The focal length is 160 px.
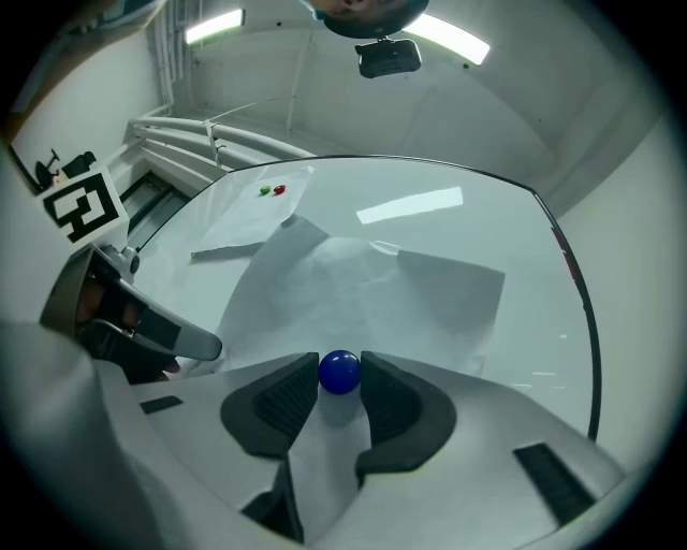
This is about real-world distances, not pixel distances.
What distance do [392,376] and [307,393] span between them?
0.056 metres

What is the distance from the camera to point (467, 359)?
3.94 inches

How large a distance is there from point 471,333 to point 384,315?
77 millimetres

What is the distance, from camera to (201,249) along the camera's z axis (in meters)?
0.228

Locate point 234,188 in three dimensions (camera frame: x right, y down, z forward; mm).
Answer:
(-298, -228, 367)

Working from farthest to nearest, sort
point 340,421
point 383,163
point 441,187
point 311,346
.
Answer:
point 383,163
point 441,187
point 311,346
point 340,421

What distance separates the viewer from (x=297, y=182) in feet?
1.007

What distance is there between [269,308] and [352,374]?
10.0cm

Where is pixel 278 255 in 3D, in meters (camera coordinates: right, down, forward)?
(-0.078, -0.020, 0.187)

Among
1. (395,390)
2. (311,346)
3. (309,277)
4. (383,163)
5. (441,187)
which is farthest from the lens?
(383,163)

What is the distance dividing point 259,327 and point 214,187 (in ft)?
1.903

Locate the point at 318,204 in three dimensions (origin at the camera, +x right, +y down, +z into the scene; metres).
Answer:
(-0.040, -0.106, 0.243)

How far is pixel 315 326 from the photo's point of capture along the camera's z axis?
0.453ft

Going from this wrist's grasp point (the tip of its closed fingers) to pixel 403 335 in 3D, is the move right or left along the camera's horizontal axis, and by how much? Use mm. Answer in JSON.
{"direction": "right", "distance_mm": 55}

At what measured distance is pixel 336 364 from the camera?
0.103m

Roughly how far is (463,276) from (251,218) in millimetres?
309

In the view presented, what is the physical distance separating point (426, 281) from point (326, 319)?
0.323 ft

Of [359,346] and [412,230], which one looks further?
[412,230]

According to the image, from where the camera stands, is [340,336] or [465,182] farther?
[465,182]

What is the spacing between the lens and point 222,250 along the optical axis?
21.6 cm

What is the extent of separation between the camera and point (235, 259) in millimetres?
199

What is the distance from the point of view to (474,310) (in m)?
0.118

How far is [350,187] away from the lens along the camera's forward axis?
0.862ft

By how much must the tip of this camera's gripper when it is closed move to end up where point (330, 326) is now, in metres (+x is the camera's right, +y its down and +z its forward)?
(-0.005, -0.006, 0.029)

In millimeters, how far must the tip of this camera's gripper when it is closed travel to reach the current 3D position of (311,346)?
35

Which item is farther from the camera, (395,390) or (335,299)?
(335,299)

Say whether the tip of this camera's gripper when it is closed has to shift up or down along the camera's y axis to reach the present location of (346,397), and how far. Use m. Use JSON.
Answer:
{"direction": "down", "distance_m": 0.045}
